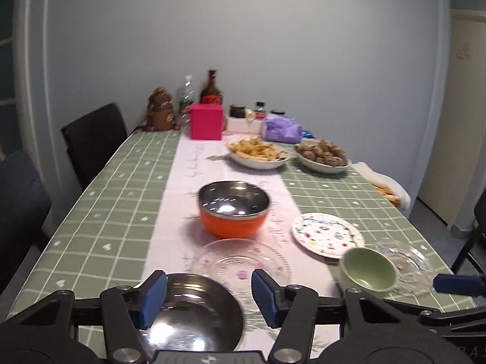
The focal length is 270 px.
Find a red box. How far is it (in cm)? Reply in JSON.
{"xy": [205, 117], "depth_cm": 92.7}
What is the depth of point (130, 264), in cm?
40.9
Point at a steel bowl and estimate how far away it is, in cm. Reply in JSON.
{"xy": [234, 219], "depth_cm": 42.0}
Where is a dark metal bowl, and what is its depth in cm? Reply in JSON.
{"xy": [228, 199], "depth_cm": 50.3}
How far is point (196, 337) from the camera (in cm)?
26.8
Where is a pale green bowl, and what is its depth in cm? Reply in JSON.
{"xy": [364, 269], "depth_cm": 37.8}
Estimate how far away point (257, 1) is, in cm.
89.8
